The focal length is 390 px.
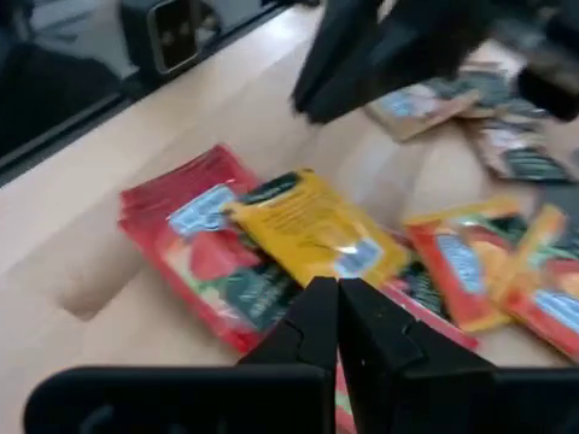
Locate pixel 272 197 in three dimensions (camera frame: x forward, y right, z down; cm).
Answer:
(18.9, -0.8, -0.9)

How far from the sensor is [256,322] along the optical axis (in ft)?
0.506

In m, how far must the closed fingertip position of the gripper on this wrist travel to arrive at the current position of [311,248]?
0.064

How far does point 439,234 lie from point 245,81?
0.179 m

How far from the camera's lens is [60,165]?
0.215m

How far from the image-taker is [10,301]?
162 millimetres

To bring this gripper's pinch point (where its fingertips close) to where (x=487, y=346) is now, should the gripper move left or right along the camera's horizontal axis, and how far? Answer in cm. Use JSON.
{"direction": "right", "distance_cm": 7.6}

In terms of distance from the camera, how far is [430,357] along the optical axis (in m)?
0.061

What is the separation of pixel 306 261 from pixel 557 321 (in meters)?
0.118

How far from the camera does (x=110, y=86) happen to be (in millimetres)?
268

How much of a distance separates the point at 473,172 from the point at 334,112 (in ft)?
0.412

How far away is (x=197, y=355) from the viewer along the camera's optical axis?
157mm

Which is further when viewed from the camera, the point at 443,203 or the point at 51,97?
the point at 51,97

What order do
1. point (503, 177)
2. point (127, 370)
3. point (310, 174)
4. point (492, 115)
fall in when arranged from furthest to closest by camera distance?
point (492, 115) > point (503, 177) > point (310, 174) > point (127, 370)

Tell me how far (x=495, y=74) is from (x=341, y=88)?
20.4 cm

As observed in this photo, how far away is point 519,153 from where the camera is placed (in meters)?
0.261

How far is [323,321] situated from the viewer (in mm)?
75

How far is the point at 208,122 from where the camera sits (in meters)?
0.254

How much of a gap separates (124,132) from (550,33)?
0.220 meters

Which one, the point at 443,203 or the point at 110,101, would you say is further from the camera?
the point at 110,101

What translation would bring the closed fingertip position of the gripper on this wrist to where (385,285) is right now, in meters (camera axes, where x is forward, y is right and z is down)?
(0.069, 0.031, 0.012)

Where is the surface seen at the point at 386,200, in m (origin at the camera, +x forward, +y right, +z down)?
(0.226, 0.056, -0.009)

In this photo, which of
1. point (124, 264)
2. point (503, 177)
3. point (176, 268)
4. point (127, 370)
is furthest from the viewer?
point (503, 177)

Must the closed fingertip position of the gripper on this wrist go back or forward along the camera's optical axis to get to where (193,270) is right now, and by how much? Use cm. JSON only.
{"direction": "forward", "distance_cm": 5.1}

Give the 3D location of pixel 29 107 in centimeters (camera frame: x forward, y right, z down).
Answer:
(24.9, -16.4, -6.9)

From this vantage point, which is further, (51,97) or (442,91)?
(442,91)

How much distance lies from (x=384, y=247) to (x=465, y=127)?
0.149 metres
